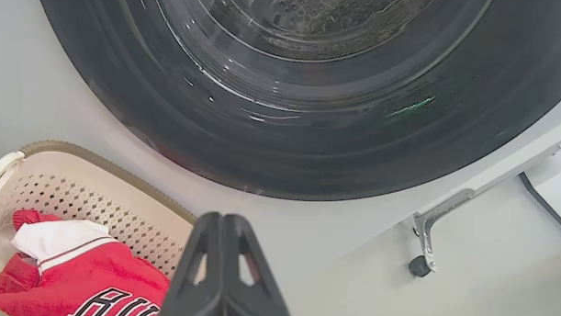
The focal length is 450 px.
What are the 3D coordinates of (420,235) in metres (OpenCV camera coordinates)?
(0.366, 0.206, 1.256)

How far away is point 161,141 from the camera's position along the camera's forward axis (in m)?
0.425

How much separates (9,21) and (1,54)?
0.040 meters

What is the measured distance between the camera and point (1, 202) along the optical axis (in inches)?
15.96

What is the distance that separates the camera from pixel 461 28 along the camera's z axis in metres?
0.398

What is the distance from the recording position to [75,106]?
44.5cm

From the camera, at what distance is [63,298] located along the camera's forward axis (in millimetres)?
375

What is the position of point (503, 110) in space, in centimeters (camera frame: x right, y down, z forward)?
(17.2, -3.6, 37.6)

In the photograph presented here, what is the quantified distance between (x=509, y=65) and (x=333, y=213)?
0.772 feet

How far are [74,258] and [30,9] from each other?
0.788 ft

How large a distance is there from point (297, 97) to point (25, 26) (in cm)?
26.8

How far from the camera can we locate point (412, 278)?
120.4 centimetres

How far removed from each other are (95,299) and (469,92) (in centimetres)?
35.5

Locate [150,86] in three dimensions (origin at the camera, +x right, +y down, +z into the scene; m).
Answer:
(-0.117, -0.063, 0.397)

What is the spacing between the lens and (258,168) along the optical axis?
17.15 inches

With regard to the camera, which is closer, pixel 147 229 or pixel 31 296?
pixel 31 296

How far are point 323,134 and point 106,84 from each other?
0.667 feet

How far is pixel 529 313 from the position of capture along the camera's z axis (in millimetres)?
1735

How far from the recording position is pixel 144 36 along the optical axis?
383 mm
